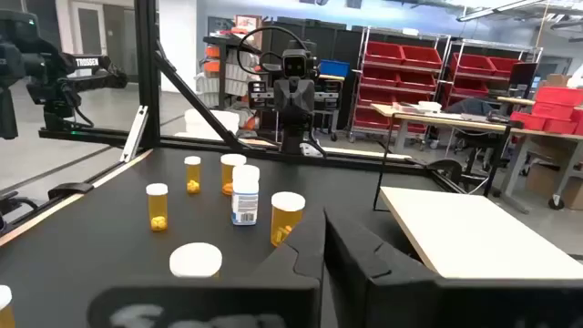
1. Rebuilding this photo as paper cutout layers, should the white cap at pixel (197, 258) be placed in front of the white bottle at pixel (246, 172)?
yes
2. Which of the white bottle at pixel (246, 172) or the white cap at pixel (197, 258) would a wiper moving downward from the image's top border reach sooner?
the white bottle
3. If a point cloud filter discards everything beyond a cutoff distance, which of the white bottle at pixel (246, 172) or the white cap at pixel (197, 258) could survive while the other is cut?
the white cap
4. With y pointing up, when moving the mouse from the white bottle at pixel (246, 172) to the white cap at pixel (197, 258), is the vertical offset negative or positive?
negative
